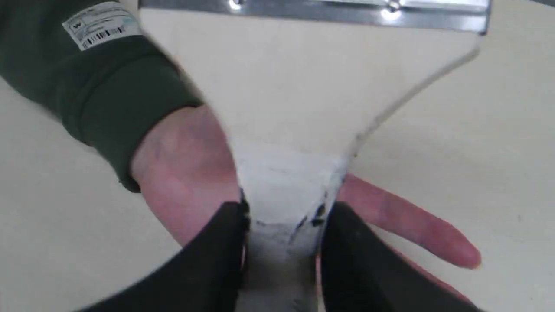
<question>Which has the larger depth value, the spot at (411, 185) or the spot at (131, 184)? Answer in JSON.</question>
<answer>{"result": "spot at (411, 185)"}</answer>
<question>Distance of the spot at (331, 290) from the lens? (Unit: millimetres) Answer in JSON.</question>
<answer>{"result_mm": 103}</answer>
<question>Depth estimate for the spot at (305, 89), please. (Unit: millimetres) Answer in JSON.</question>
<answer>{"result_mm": 82}</answer>
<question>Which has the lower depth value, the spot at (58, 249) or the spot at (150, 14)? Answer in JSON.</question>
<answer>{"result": "spot at (150, 14)"}</answer>
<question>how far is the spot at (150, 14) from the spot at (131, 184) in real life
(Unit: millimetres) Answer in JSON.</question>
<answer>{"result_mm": 167}</answer>
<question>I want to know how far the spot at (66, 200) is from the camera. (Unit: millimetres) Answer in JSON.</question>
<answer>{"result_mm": 302}</answer>
